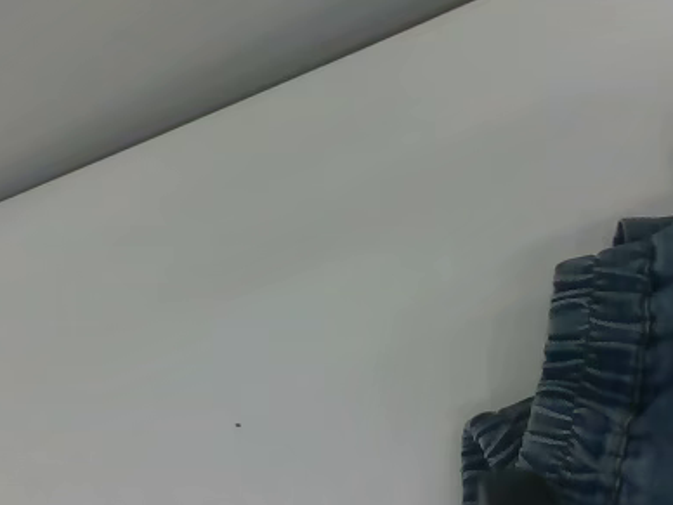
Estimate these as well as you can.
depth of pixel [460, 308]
48.9cm
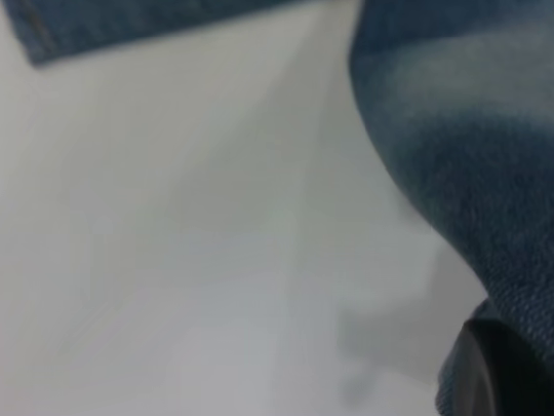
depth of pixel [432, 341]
30.3cm
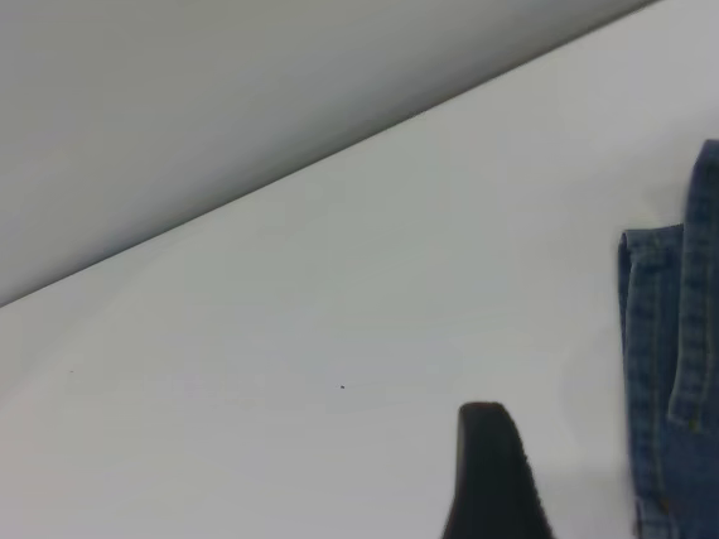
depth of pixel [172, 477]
51.2cm
